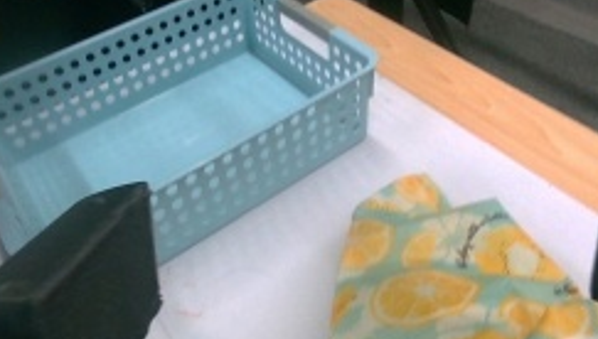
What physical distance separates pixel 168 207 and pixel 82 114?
20.0cm

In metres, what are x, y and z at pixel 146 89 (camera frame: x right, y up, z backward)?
(-0.151, 0.080, -0.544)

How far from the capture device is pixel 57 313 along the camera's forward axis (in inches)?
2.49

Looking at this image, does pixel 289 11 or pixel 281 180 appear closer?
pixel 281 180

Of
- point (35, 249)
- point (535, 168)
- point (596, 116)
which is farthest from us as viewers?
point (596, 116)

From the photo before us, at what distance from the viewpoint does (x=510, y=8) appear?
5.759 ft

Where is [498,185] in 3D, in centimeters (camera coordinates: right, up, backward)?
(16.1, -1.3, -42.3)

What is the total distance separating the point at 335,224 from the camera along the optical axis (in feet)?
1.375

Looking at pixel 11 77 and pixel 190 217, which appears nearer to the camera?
pixel 190 217

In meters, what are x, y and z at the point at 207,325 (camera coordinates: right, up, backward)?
(-0.062, -0.108, -0.372)

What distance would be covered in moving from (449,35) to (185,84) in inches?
46.00

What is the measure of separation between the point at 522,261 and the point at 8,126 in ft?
1.443

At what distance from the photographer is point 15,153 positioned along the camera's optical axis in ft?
1.642

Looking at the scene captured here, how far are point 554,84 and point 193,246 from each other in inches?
53.40

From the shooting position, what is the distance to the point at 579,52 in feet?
5.094

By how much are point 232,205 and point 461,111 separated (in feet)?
0.816

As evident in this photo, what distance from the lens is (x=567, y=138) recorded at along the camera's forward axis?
1.566ft

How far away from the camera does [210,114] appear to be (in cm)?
52.9

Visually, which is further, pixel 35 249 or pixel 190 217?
pixel 190 217

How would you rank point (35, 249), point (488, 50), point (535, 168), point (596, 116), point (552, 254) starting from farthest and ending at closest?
point (488, 50) > point (596, 116) > point (535, 168) > point (552, 254) > point (35, 249)

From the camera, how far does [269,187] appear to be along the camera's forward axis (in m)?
0.433

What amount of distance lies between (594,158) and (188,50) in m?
0.399

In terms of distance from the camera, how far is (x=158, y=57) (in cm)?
54.1
